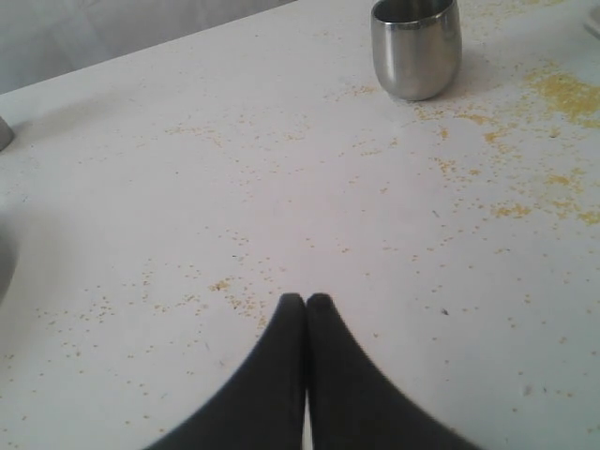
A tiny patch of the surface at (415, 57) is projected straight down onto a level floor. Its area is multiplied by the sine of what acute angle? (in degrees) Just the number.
4
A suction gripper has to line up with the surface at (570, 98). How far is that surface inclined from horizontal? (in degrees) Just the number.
2
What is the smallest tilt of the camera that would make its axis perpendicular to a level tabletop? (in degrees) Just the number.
47
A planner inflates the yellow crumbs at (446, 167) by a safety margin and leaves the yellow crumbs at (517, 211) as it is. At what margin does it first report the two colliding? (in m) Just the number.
0.048
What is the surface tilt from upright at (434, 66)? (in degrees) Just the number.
2
